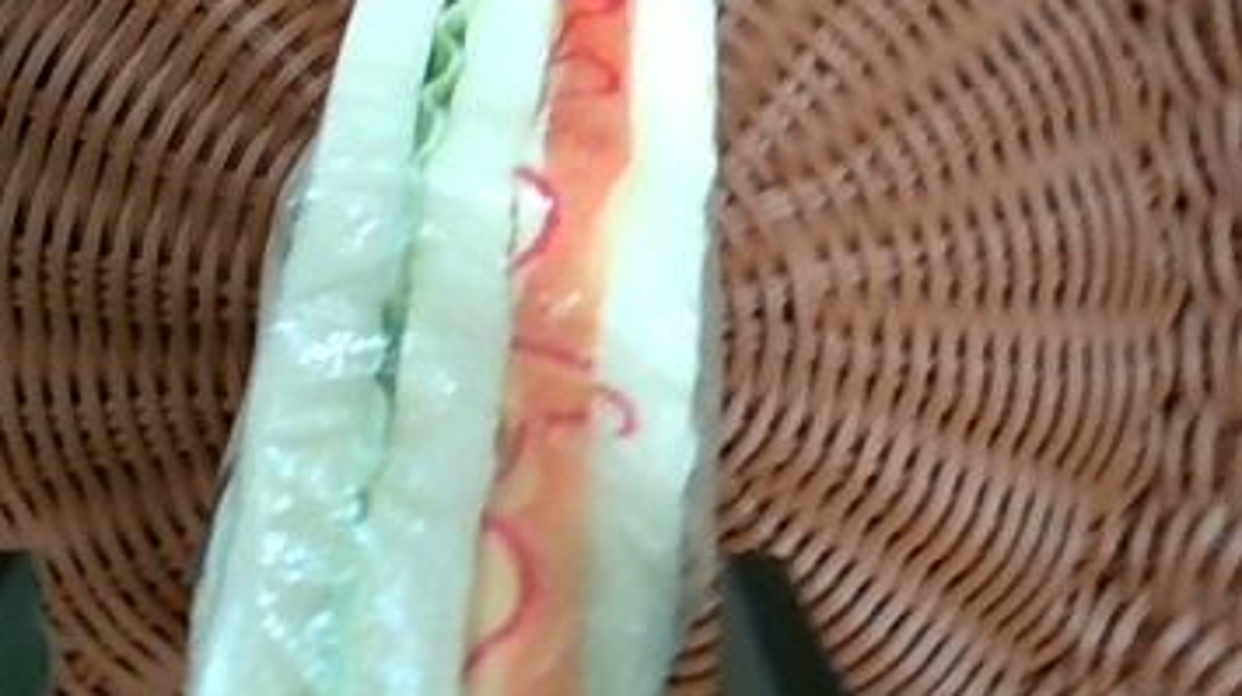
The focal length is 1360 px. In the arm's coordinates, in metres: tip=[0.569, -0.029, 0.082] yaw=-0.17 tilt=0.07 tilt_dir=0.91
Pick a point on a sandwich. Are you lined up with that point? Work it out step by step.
Sandwich: at (481, 421)
Going straight down, the gripper lands at: (388, 592)
Gap right in the image ≈ 0.011 m
Gap up in the image ≈ 0.025 m
Image right, in the arm's axes = (cos(yaw), sin(yaw)) = (cos(-0.17), sin(-0.17)) = (0.986, -0.169)
Image up, in the arm's axes = (-sin(yaw), cos(yaw)) = (0.169, 0.986)
Move = gap right × image right + gap up × image up = 0.011 × (0.986, -0.169) + 0.025 × (0.169, 0.986) = (0.015, 0.023) m
Target = tip + move = (0.569, -0.029) + (0.015, 0.023) = (0.584, -0.006) m
Length of the move = √(0.015² + 0.023²) = 0.027 m
Lined up (within 0.02 m)? 0.027 ≥ 0.02, so no
